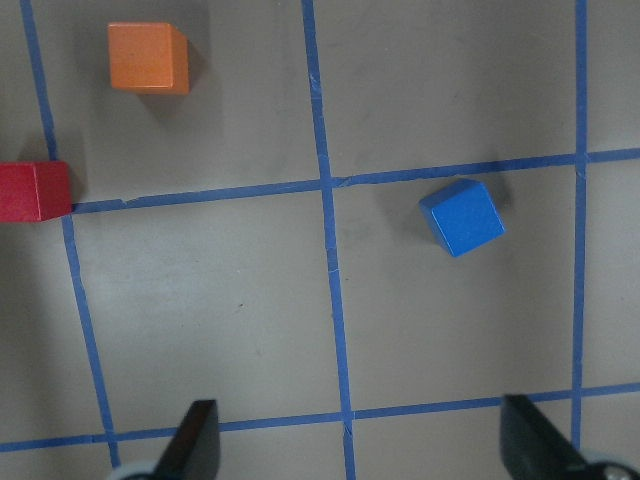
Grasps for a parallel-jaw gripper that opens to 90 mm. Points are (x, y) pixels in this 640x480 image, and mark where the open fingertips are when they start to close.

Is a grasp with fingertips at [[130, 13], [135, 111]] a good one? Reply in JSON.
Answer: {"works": true}

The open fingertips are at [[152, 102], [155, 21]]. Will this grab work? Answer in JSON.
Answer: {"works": true}

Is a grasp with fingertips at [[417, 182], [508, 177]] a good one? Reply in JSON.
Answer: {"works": false, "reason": "slips"}

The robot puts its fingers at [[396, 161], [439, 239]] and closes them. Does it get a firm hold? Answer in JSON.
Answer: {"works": false, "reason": "finger_hits_object"}

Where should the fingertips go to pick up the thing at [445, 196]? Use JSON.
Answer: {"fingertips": [[421, 233], [494, 197]]}

